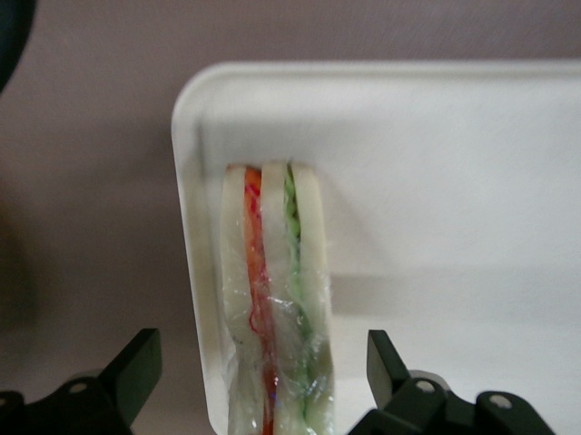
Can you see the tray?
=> yes
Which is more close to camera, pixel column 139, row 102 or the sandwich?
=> the sandwich
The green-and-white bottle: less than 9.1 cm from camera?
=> not in frame
